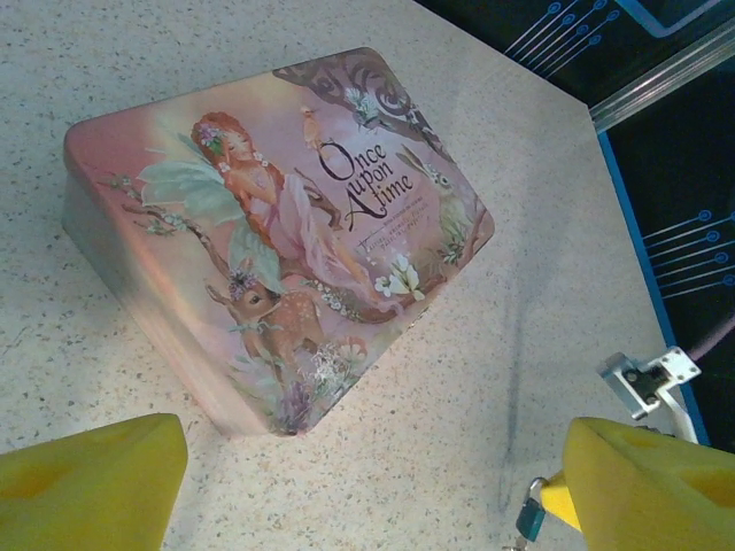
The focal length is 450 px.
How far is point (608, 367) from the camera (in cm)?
31.9
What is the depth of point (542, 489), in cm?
33.7
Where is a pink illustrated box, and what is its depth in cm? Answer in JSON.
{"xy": [273, 218], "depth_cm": 24.1}
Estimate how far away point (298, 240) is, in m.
0.246
